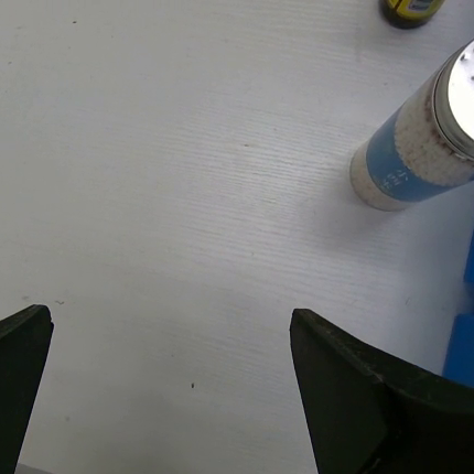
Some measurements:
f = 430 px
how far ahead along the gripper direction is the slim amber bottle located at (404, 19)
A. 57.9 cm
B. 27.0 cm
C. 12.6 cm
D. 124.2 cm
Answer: B
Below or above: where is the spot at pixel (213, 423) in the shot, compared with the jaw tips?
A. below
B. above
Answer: A
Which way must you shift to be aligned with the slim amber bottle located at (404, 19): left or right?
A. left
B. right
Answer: B
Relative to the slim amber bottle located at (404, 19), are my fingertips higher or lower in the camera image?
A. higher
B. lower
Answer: B
